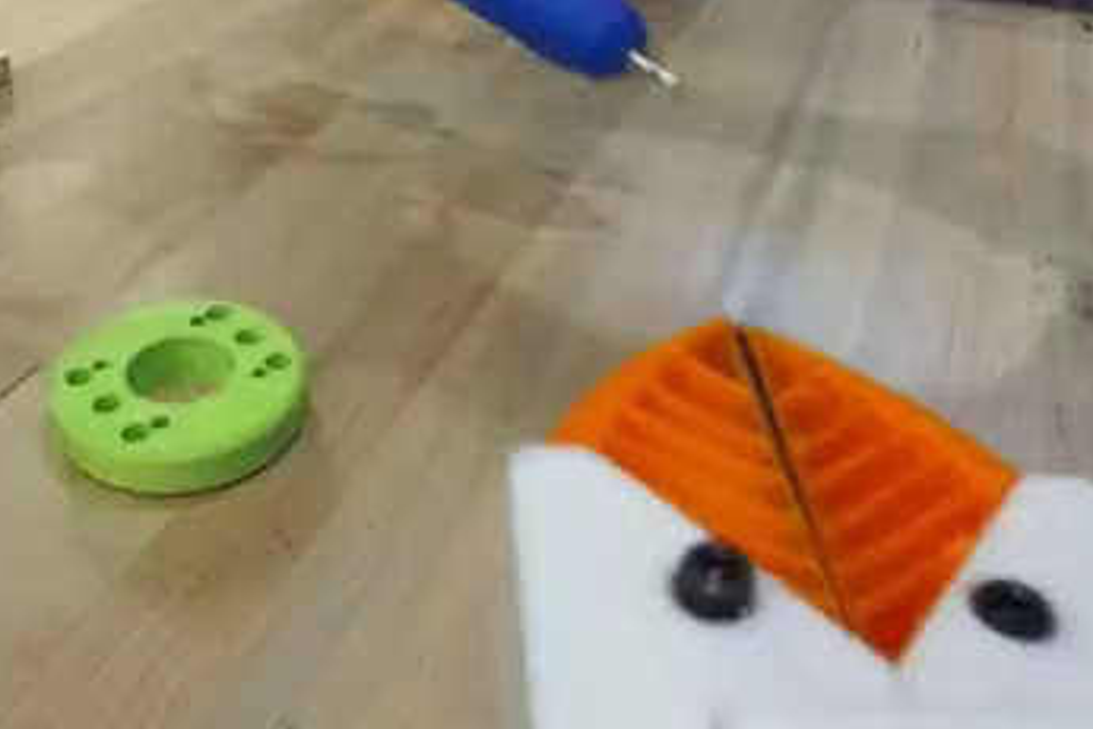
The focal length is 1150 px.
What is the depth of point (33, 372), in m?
0.43
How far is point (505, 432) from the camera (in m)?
0.42
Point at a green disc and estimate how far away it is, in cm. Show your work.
Pixel: (185, 378)
Edge pixels: (52, 397), (302, 397)
Size in pixels = 302 − 52 = 250 px
True size ≈ 8.5 cm
Distance = focal length × true size ÷ size in pixels = 1150 × 8.5 ÷ 250 = 39.1 cm
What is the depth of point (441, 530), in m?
0.38
